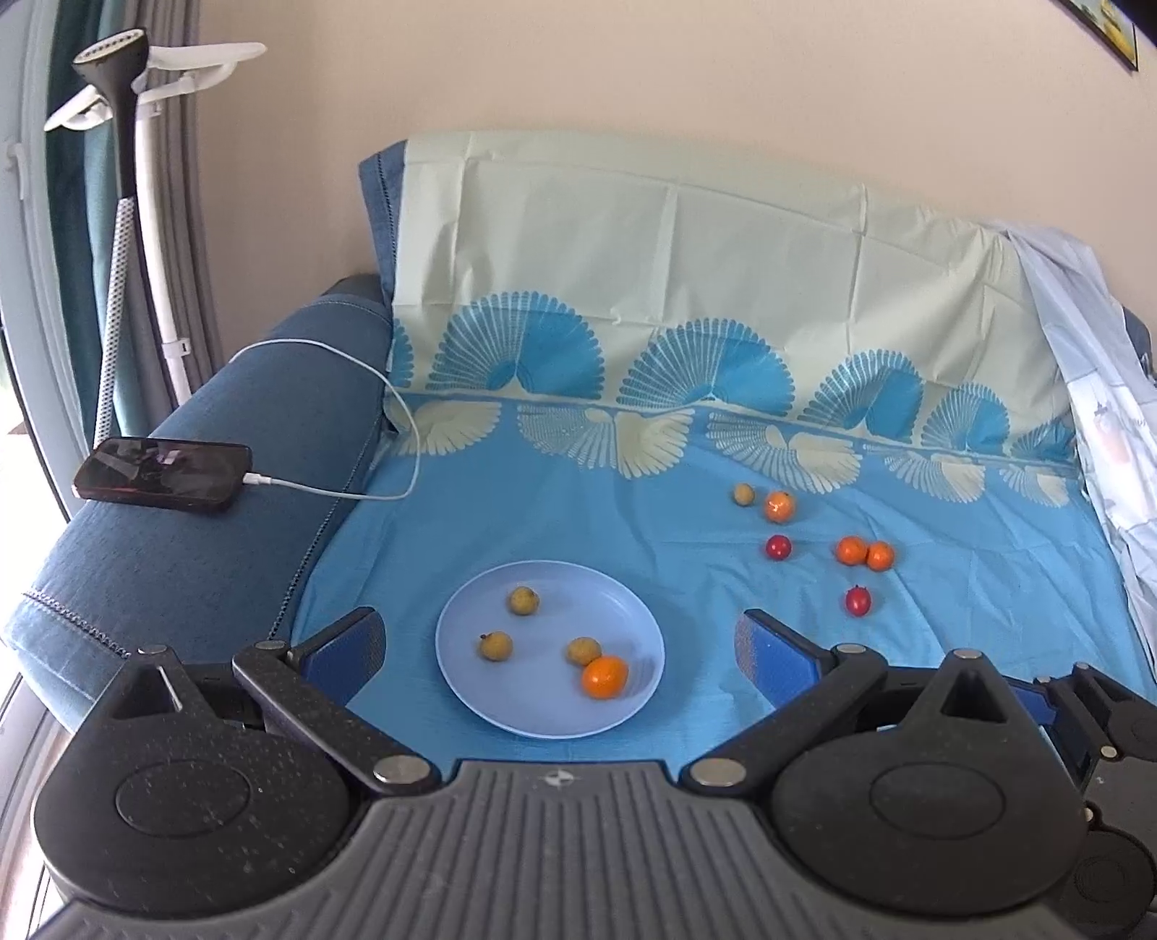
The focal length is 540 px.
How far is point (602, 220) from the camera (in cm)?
69.3
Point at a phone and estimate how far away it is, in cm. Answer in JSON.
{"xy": [165, 474], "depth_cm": 34.0}
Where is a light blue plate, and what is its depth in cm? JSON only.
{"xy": [463, 673], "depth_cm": 42.0}
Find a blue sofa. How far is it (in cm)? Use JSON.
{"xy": [218, 536], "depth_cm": 34.1}
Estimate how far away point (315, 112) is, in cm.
70.4
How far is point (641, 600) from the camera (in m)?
0.522
